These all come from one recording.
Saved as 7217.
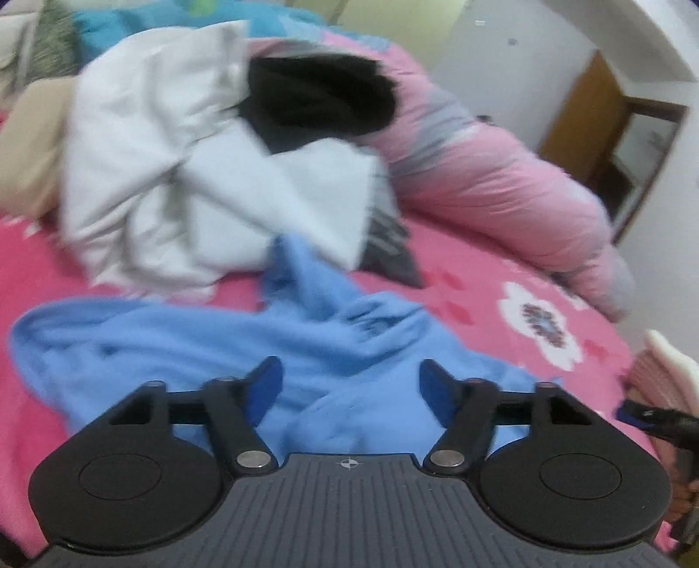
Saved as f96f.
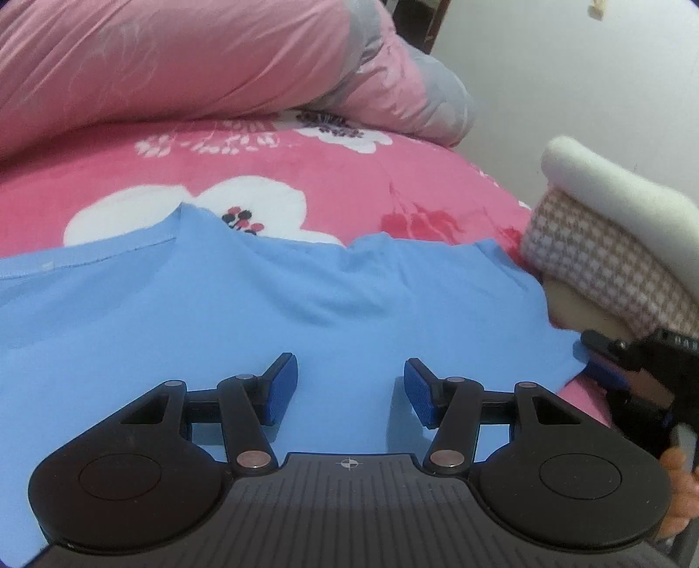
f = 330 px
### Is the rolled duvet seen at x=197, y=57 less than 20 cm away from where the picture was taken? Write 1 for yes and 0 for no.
0

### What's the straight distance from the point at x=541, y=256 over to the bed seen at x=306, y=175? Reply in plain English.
Best guess: 24 cm.

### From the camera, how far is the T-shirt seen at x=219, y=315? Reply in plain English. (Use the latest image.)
16 cm or so.

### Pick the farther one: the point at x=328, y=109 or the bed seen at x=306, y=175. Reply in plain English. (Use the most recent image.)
I think the point at x=328, y=109.

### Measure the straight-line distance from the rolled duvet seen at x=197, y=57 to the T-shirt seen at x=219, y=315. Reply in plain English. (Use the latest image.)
29 cm or so.

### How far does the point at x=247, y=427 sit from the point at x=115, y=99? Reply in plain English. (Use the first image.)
My estimate is 29 cm.

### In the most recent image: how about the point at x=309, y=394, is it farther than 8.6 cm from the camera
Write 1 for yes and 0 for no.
1

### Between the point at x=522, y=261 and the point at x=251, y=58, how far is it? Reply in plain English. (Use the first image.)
Around 77 cm.

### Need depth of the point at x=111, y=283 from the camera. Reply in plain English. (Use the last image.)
About 15 cm from the camera.

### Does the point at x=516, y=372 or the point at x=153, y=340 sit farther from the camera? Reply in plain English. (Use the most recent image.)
The point at x=516, y=372 is the farther one.

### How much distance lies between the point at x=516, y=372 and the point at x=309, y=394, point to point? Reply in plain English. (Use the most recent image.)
Roughly 14 cm.

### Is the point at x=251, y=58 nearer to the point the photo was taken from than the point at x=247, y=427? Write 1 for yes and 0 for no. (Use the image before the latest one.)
0

